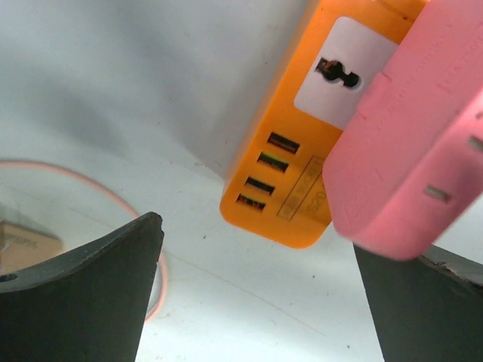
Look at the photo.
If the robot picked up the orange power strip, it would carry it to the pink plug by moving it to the right in the frame.
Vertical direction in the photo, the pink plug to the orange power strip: up.
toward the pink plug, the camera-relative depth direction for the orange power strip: closer
